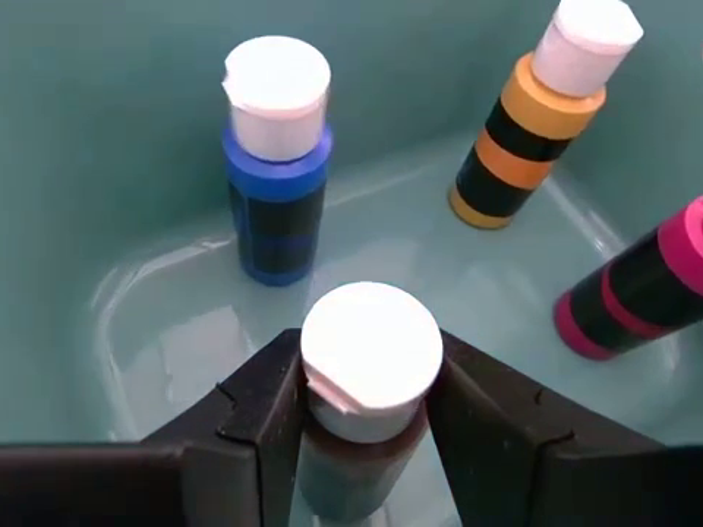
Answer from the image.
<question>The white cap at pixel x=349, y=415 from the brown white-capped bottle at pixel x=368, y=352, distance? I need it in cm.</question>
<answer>1.2 cm</answer>
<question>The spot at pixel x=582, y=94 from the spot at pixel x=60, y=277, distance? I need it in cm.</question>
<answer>19.3 cm</answer>
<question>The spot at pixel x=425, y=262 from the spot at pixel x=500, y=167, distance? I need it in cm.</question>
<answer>5.1 cm</answer>
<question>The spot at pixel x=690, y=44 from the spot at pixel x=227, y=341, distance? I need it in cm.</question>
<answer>21.0 cm</answer>
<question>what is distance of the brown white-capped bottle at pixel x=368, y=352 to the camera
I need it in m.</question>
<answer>0.088 m</answer>
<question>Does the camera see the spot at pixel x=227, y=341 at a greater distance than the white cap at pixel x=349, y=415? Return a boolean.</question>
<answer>True</answer>
